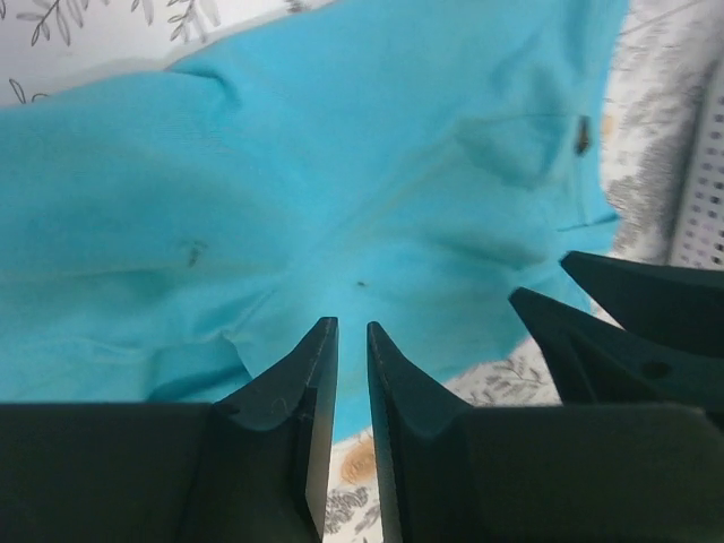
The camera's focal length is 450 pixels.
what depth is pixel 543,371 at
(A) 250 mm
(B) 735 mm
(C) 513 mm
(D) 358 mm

D

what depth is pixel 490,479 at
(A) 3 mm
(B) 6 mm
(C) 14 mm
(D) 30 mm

D

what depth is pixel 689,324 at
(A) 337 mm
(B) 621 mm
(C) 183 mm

C

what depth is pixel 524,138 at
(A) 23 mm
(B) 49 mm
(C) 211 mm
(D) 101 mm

C

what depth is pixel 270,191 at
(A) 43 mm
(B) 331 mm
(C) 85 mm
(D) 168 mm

D

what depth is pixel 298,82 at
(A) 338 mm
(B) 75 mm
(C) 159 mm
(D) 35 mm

C

